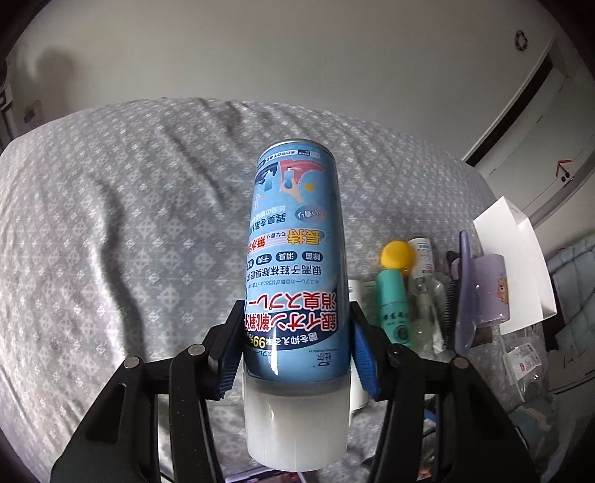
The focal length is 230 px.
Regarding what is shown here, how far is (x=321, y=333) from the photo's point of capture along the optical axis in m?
0.091

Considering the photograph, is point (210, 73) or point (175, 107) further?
point (210, 73)

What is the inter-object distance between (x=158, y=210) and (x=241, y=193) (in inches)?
4.17

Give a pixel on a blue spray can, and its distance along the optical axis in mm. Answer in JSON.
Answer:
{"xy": [298, 237], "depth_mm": 104}

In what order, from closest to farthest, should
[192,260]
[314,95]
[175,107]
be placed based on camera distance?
1. [192,260]
2. [175,107]
3. [314,95]

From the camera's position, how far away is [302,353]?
0.088 m

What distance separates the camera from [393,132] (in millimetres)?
483

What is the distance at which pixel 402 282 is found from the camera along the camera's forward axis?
26.7 cm

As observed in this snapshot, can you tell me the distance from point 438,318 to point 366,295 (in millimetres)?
120

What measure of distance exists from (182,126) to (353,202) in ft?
0.967

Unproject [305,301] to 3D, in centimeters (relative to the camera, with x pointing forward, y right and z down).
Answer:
(9.4, 0.5, 2.2)

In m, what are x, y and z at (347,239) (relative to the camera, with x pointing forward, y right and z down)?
(0.296, 0.072, -0.011)

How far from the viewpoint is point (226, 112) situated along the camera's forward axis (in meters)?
0.338

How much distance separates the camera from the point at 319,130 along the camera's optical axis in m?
0.391

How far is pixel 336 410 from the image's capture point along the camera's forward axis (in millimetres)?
87

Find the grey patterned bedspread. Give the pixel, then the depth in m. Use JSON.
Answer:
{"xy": [111, 223], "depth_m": 0.205}

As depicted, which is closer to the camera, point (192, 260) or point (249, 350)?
point (249, 350)

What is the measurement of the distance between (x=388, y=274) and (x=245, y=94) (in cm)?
95.9

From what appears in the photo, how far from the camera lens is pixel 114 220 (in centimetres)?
20.7
